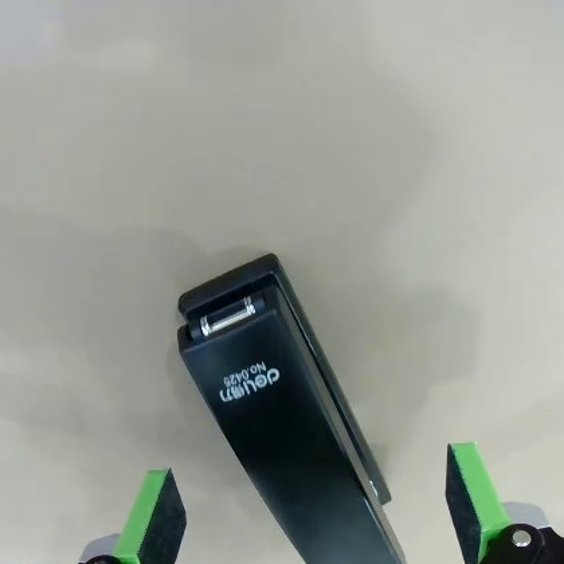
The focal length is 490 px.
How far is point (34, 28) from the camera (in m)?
0.106
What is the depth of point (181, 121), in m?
0.125
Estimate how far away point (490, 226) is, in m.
0.146
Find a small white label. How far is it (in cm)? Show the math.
Location: (241, 383)
Edges: (219, 393), (275, 369)
Size in the image = √((275 - 219)² + (393 - 369)²) = 61 px
Actual size ≈ 1.6 cm
Distance from the camera = focal length × actual size / size in the image = 490 × 1.6 / 61 = 12.9 cm
